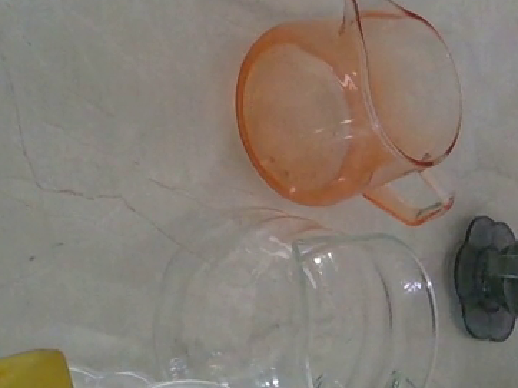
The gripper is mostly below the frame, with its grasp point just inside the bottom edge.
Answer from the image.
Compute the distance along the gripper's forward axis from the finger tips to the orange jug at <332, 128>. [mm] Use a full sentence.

The orange jug at <332, 128> lies ahead of the gripper tips, along the gripper axis, by 254mm.

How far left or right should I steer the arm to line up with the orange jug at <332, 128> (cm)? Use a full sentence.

In the left-right direction, the orange jug at <332, 128> is displaced from the claw by 1.8cm right.

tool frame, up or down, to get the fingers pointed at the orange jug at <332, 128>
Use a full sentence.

For pointing at the orange jug at <332, 128>, the required vertical shift in the gripper's own frame is down.

